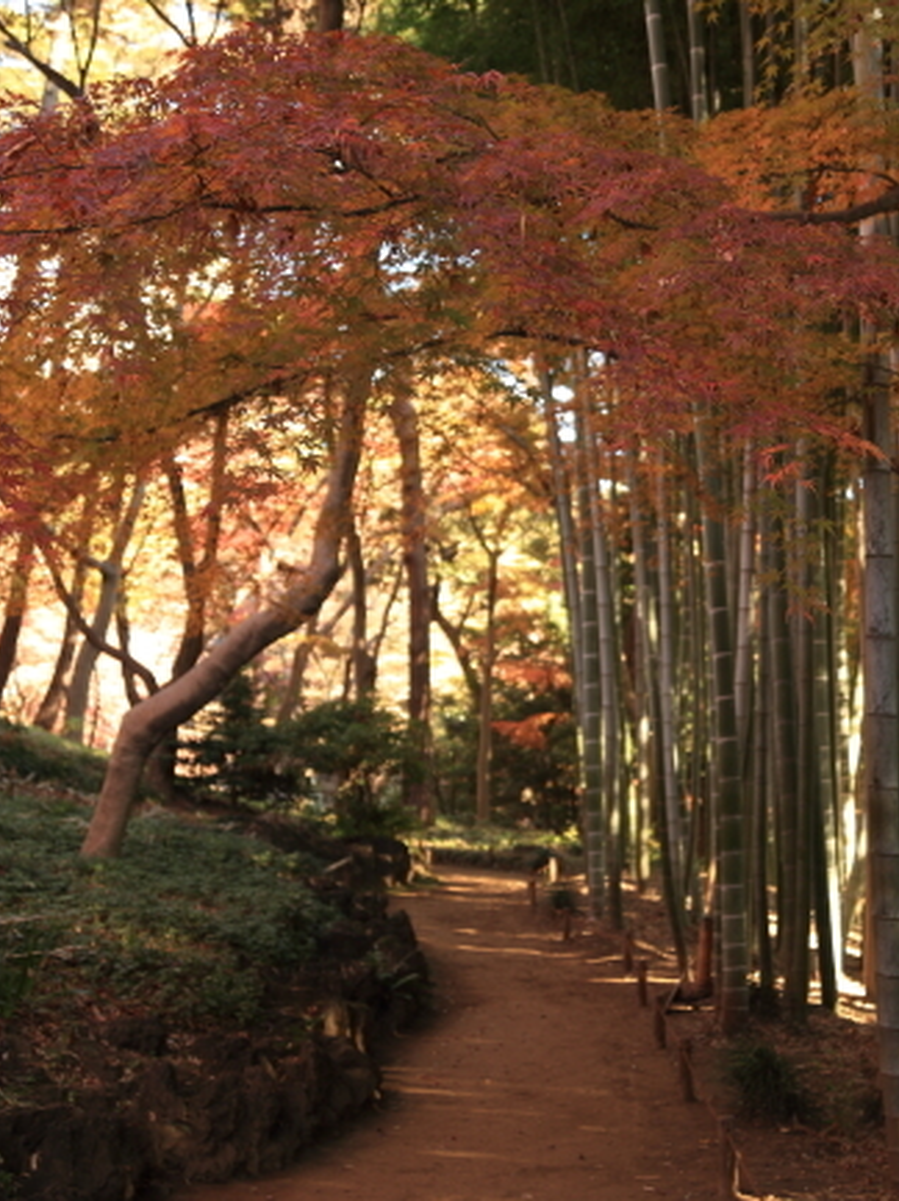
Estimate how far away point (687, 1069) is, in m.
5.64
